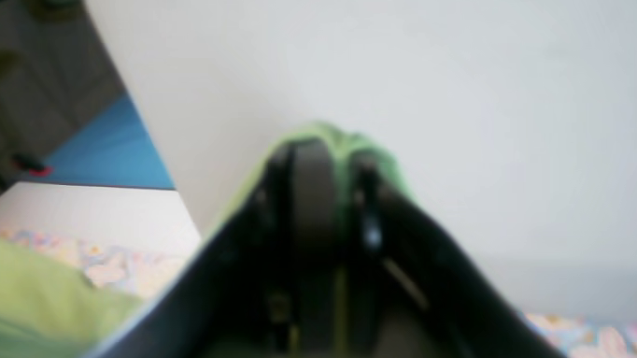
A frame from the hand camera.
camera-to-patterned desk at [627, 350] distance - 53.8cm
